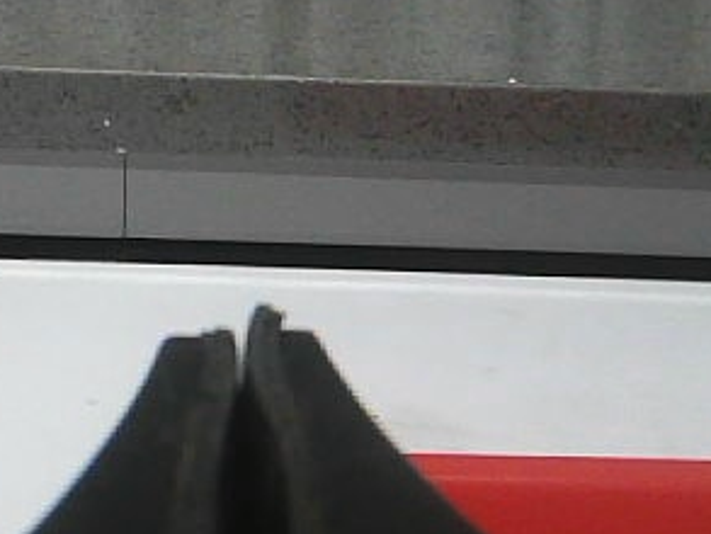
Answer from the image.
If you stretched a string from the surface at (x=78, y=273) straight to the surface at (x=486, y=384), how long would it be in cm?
19.4 cm

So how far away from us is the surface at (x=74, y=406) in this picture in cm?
46.0 cm

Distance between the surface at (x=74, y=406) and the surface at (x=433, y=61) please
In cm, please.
23.2 cm

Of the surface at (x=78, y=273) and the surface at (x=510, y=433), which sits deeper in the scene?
the surface at (x=78, y=273)

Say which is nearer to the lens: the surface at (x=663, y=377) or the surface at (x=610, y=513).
the surface at (x=610, y=513)

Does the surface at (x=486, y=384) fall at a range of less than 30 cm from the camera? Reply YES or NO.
NO

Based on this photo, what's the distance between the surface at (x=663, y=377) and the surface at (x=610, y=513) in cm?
12.9 cm

